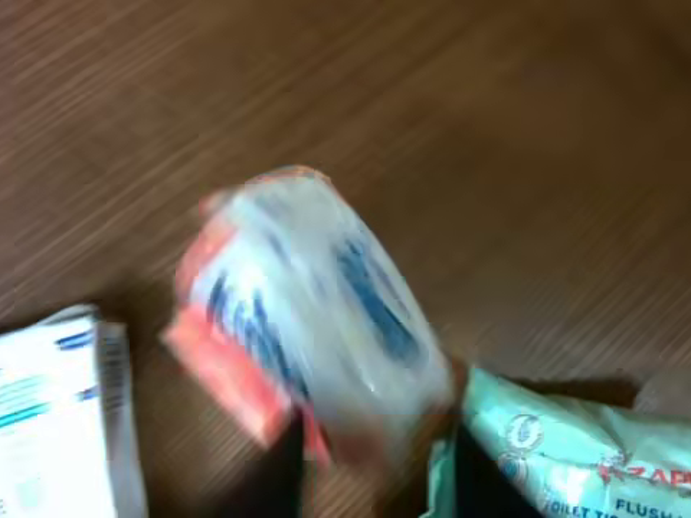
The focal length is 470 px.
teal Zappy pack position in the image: [599, 461]
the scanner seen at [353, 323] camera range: scanner not visible
